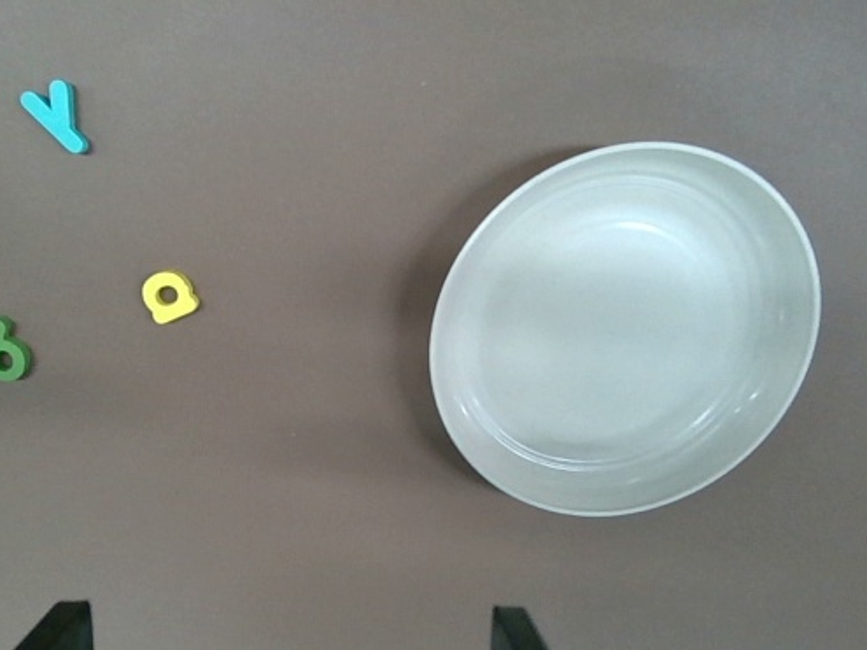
the plate broader than 0.16 m
Answer:
yep
